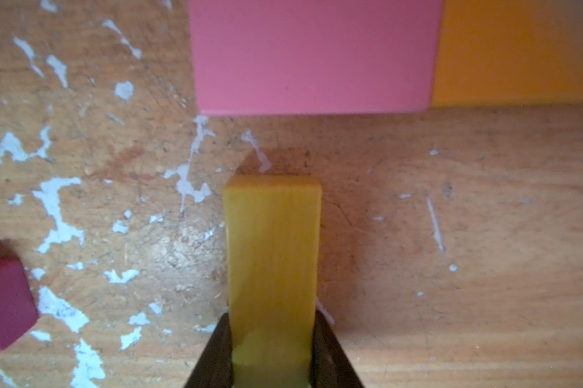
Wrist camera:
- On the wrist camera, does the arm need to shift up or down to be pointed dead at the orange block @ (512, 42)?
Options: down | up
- up
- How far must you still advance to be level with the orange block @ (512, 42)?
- 0.2 inches
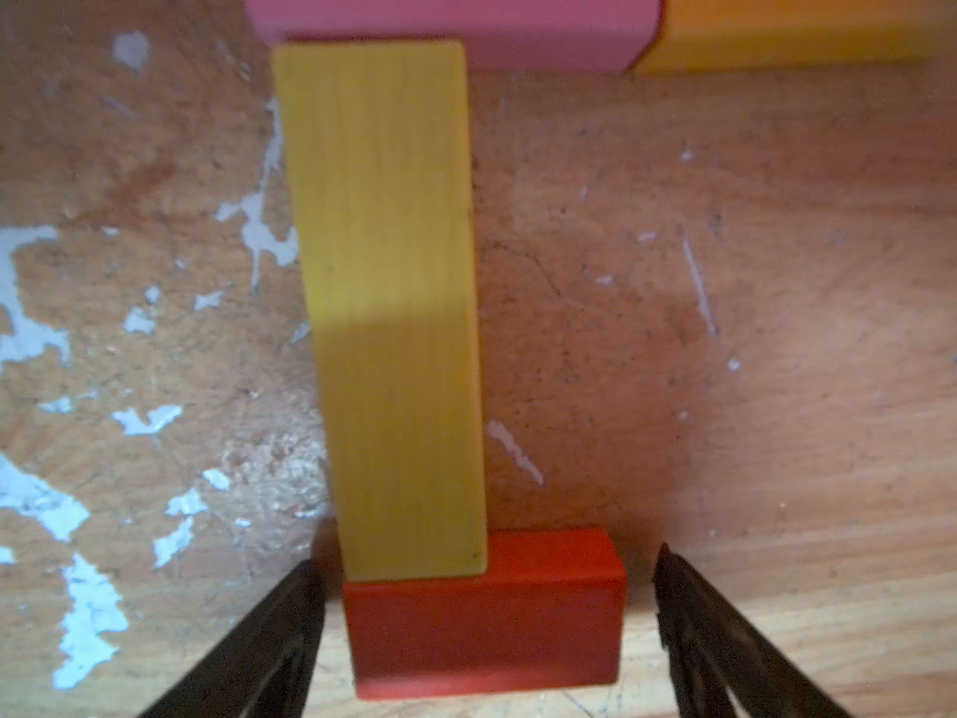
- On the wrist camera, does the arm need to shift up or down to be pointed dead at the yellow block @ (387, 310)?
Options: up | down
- up
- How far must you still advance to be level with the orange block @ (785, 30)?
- 0.6 inches
